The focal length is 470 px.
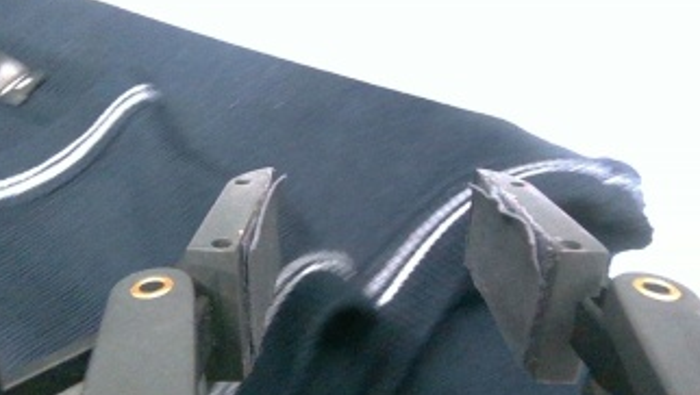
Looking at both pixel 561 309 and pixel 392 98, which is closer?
pixel 561 309

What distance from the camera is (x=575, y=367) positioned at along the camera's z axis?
0.260 ft

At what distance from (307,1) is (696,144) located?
19.9 centimetres

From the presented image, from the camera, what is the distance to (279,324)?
0.429 feet

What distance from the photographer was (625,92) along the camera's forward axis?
21.9 cm

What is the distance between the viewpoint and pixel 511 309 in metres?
0.088

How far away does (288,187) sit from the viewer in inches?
6.80

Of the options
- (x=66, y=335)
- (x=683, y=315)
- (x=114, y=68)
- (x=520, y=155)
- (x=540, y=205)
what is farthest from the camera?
(x=114, y=68)

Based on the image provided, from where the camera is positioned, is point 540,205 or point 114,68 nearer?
point 540,205

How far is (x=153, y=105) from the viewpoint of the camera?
0.193 m

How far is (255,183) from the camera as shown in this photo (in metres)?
0.105

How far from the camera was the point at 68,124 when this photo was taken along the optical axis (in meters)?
0.186

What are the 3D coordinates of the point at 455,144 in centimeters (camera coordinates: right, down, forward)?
(3.9, -2.0, 17.5)

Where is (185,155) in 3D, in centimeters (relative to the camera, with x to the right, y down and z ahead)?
(-6.3, -1.6, 17.9)

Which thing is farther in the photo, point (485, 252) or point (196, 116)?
point (196, 116)

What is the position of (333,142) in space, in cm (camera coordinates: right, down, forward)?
(-0.6, -2.1, 18.3)

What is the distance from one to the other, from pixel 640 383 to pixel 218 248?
61mm

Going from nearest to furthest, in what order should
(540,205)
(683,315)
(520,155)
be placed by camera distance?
(683,315), (540,205), (520,155)

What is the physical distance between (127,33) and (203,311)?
0.640 ft

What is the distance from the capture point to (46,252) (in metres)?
0.154

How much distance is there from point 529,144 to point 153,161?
14.0 centimetres

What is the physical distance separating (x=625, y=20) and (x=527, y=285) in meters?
0.241

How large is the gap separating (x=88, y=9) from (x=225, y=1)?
69 mm
